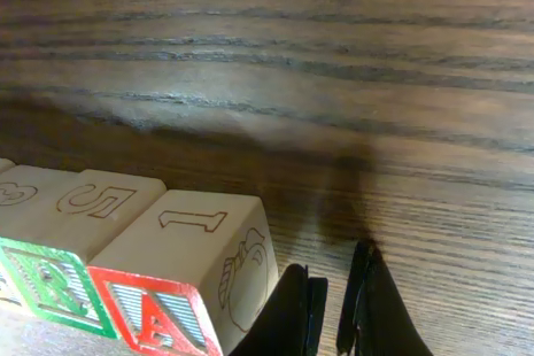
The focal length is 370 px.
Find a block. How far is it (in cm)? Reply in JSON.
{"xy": [80, 214], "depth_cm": 9.2}
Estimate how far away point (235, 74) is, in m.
0.08
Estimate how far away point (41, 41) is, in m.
0.10
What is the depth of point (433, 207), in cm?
8.3
